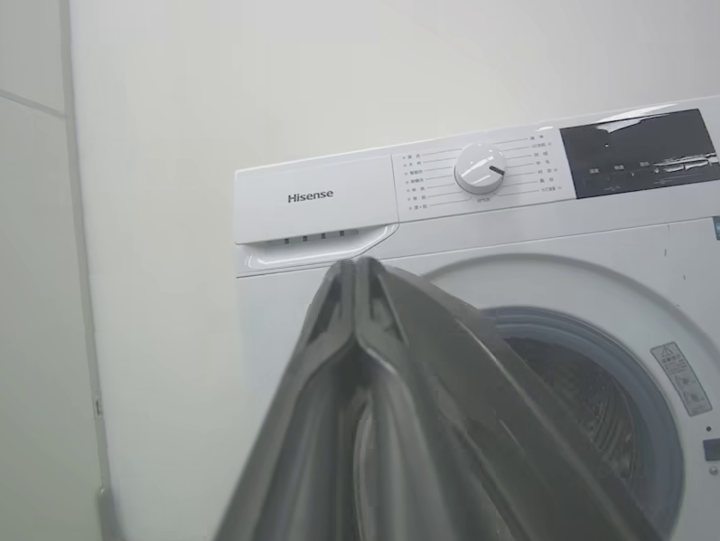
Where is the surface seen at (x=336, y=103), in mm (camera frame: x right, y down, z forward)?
(-64, -433, 1131)

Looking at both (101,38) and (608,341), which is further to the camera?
(101,38)

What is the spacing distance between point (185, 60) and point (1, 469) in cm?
106.4

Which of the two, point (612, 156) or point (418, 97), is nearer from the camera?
point (612, 156)

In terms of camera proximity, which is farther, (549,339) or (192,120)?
(192,120)

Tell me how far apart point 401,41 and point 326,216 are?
79.1 cm

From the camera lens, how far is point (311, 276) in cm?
51.3

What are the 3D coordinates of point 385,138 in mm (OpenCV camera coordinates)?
(60, -330, 1096)

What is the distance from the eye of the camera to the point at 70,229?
118.1 cm

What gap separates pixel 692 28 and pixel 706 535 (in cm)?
108.3

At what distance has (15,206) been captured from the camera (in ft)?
3.385

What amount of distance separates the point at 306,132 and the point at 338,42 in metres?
0.252

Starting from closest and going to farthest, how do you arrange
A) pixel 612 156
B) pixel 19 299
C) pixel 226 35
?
pixel 612 156
pixel 19 299
pixel 226 35

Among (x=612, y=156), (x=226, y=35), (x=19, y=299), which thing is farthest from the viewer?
(x=226, y=35)

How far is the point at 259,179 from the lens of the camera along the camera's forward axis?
21.65 inches

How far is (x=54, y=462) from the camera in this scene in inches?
42.38

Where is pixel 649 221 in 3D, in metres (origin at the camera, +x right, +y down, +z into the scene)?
(0.306, -0.052, 0.453)

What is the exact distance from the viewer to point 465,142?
1.651ft

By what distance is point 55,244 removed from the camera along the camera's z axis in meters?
1.134

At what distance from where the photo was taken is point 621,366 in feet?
1.555

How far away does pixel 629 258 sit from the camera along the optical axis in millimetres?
456

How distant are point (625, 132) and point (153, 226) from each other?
1.133 metres

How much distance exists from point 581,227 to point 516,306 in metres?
0.110
